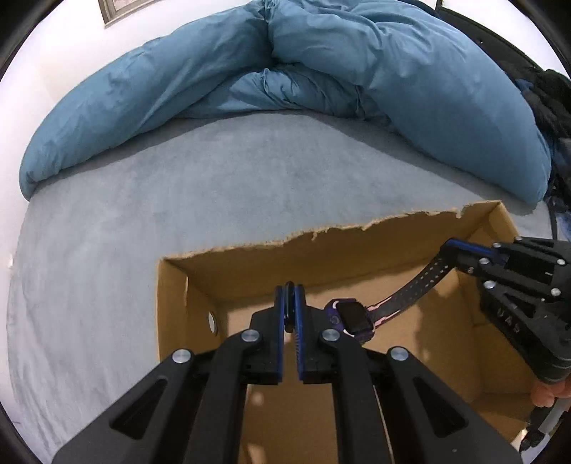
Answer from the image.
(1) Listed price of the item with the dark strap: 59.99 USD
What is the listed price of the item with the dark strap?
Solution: 59.99 USD
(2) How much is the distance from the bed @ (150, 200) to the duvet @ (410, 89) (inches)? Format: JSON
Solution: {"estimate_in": 15.9}
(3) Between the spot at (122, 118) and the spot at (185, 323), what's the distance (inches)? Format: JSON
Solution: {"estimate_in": 15.7}
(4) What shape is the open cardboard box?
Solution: It is rectangular, with an open top.
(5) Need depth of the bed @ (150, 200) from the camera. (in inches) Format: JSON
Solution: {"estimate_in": 11.3}
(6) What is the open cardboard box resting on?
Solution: A grey bed sheet
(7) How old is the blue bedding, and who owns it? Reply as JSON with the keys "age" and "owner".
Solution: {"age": "can't tell from the photo", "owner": "can't tell from the photo"}
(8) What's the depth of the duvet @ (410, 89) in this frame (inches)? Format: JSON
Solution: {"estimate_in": 7.9}
